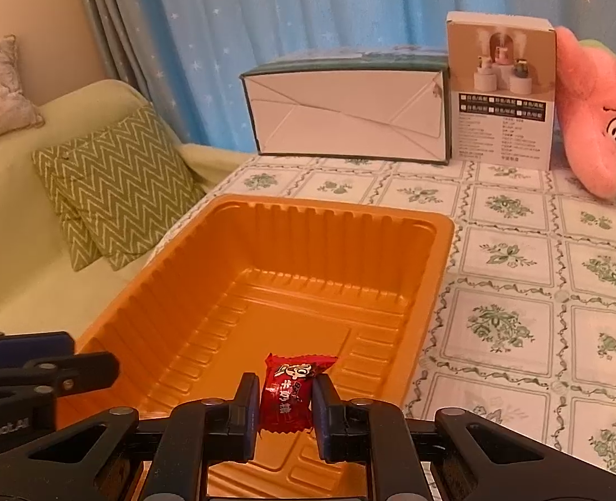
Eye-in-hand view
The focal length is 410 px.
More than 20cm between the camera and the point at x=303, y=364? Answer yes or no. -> No.
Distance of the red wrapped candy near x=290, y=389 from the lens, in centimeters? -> Roughly 13.3cm.
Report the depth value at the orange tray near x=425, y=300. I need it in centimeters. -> Estimated at 23.8cm.
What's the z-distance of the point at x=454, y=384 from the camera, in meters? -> 0.259m or so.
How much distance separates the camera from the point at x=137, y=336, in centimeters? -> The depth is 28.7cm.
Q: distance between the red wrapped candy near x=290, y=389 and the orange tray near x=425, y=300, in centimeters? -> That's roughly 13.0cm.
